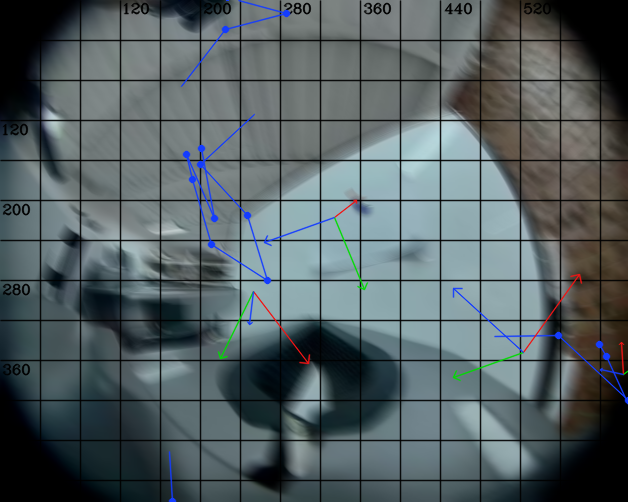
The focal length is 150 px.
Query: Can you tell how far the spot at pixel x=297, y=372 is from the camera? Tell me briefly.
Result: The camera is 0.082 m from the spot at pixel x=297, y=372.
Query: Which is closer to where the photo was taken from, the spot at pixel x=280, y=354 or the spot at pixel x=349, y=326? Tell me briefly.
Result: That would be the spot at pixel x=280, y=354.
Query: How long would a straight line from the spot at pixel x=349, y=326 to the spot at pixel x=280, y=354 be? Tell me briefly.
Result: They're about 0.046 m apart.
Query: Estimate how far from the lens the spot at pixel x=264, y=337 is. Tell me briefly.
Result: The camera is 0.074 m from the spot at pixel x=264, y=337.
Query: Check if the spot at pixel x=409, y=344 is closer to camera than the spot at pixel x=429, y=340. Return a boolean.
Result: True
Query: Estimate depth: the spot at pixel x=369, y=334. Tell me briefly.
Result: I'd estimate 0.077 m.
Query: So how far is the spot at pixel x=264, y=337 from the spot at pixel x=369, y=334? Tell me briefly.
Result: Just about 0.060 m.
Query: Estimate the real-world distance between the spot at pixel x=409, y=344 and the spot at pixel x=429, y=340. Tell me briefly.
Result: About 0.294 m, straight-line.
